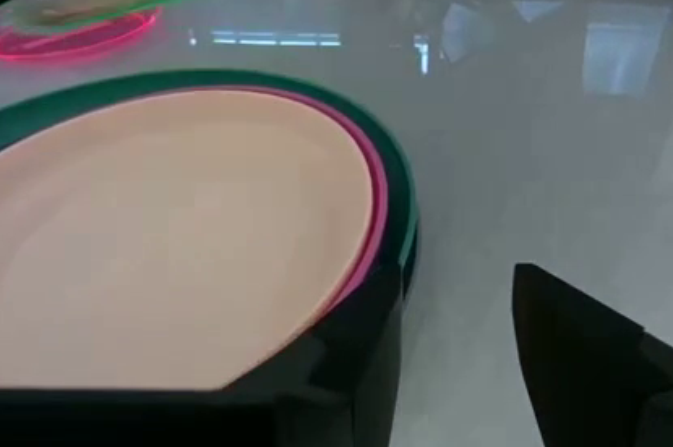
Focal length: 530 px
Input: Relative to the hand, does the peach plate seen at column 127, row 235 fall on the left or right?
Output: left
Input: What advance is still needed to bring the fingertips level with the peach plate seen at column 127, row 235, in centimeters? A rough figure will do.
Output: approximately 12 centimeters
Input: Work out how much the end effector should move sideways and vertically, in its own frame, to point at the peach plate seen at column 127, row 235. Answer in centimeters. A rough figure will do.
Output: left: 14 centimeters, down: 5 centimeters
